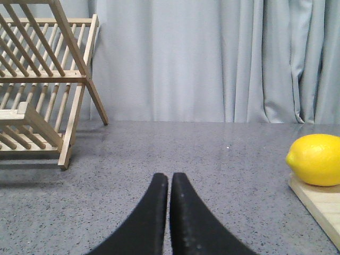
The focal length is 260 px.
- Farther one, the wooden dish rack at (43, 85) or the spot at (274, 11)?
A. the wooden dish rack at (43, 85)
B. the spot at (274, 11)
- B
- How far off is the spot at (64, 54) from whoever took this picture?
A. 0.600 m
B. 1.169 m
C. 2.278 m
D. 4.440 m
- A
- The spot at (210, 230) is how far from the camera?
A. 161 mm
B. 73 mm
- B
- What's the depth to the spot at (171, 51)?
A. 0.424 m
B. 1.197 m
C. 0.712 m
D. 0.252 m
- C
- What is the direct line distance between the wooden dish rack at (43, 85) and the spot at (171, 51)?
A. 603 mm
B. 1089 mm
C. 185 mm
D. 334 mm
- D
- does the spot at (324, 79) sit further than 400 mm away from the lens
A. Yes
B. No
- A
